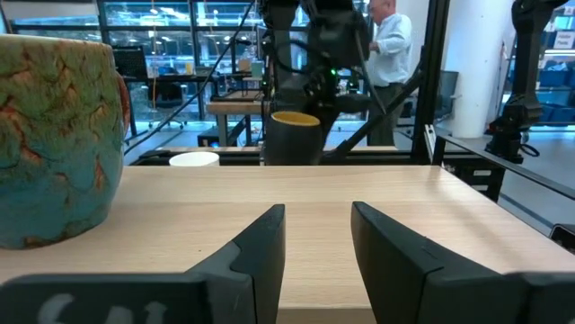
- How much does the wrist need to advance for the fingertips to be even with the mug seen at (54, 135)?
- 5.0 cm.
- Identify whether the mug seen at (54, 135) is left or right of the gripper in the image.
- Left.
